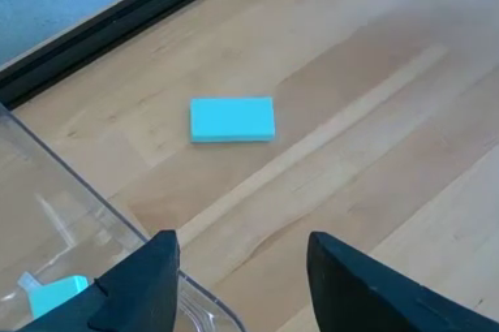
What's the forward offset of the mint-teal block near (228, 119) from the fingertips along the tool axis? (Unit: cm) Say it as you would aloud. twenty-one centimetres
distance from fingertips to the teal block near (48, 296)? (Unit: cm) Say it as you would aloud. nineteen centimetres
